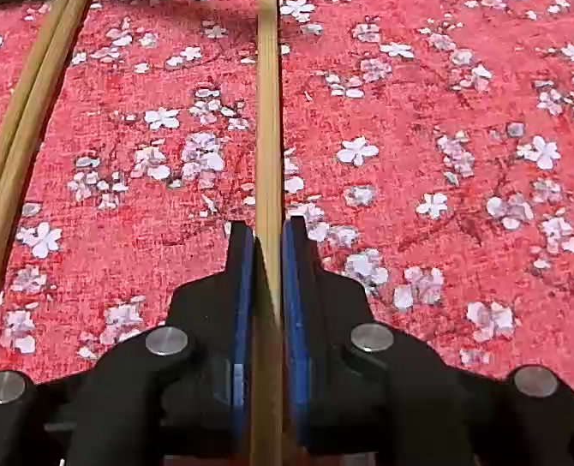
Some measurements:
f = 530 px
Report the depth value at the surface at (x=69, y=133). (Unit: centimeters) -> 15.2 cm
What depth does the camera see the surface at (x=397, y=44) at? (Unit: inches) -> 6.5 in
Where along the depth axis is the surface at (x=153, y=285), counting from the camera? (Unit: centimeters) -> 13.0 cm
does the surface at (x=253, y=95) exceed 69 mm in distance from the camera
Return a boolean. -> true
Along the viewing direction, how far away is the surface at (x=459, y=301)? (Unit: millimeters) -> 125 mm
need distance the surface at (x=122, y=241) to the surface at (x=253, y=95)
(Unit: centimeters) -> 6.0 cm
